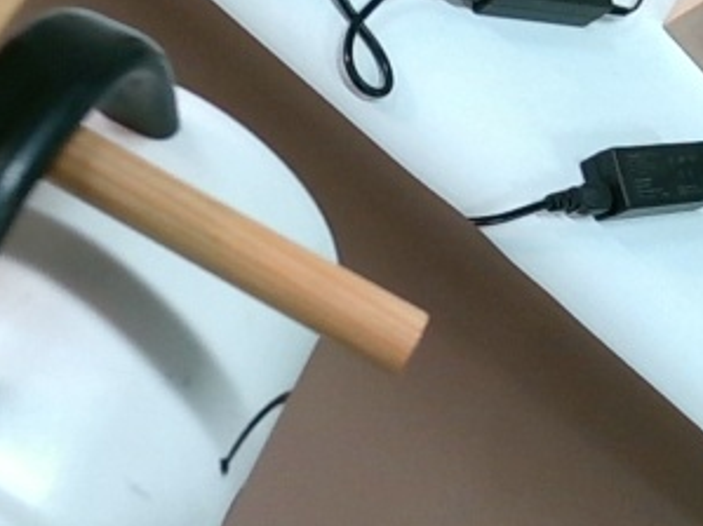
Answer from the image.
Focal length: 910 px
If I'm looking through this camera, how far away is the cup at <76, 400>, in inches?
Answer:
5.4 inches
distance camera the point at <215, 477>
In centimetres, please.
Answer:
15.7 centimetres
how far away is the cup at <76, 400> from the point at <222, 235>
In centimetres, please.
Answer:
3.9 centimetres
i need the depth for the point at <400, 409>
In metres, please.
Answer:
0.522 metres
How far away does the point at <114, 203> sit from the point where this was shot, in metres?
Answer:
0.121 metres
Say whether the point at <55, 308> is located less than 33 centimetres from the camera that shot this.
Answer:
yes
